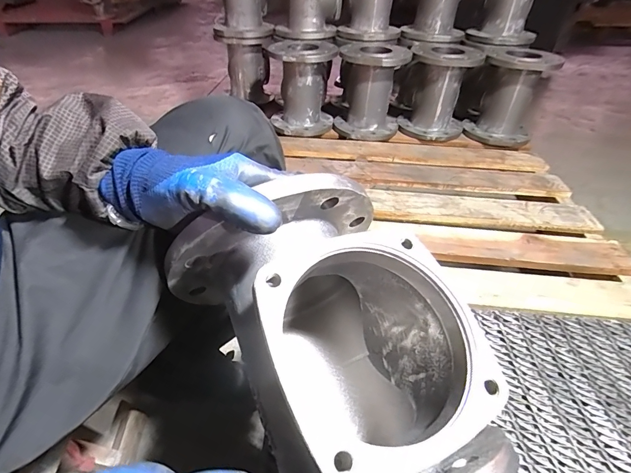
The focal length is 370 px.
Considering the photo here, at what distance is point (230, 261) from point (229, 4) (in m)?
1.16

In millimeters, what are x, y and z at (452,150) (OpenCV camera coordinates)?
(422, -266, 1162)

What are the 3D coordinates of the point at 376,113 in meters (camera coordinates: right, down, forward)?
(0.191, -0.393, 1.178)

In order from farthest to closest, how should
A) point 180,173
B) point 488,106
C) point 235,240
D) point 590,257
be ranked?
point 488,106 > point 590,257 > point 235,240 > point 180,173

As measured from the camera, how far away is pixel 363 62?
41.26 inches

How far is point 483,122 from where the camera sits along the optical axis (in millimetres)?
1257

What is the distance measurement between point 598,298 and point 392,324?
0.56 meters

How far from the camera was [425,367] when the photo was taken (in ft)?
1.03

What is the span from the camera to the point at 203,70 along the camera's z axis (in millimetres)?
2120

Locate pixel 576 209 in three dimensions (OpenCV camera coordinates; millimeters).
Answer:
(614, -63, 906)

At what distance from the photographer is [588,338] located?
542 mm

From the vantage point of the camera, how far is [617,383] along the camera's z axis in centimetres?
49.6

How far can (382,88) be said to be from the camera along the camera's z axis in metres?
1.13

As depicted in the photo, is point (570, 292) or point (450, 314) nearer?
point (450, 314)

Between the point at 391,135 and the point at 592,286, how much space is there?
2.384ft

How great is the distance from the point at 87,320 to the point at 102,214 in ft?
0.32

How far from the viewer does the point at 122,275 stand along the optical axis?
329 millimetres

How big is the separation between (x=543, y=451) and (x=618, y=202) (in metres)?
1.07

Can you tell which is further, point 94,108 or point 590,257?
point 590,257

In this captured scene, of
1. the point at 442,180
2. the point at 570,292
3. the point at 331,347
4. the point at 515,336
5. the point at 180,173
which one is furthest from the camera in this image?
the point at 442,180

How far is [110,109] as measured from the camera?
295mm

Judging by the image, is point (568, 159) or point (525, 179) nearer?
point (525, 179)

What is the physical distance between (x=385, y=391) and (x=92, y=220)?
31.6cm
